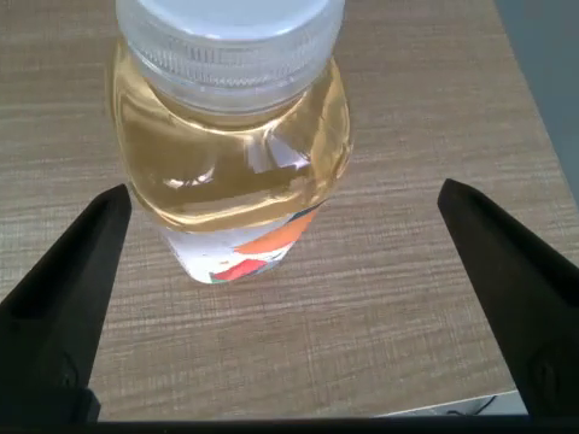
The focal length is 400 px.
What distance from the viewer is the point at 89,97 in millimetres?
222

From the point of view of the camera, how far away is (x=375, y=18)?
0.929 feet

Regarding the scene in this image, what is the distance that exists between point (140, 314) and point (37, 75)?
15.5 cm

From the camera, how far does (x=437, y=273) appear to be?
0.237 m

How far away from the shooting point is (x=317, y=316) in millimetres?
219

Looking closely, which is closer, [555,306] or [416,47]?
[555,306]

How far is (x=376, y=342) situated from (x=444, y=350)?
3.9 cm

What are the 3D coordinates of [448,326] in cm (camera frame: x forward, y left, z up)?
(23.1, -8.9, -6.2)

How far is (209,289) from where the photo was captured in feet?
0.699

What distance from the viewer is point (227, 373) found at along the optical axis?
202 mm

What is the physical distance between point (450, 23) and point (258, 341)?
26.1 cm

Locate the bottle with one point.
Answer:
(229,144)

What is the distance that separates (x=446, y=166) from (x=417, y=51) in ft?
0.291

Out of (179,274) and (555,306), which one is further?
(179,274)

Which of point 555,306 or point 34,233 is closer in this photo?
point 555,306

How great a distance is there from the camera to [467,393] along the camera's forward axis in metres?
0.224

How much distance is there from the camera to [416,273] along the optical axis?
23.4 cm

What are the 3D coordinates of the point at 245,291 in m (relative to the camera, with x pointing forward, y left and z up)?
(0.212, 0.024, -0.040)
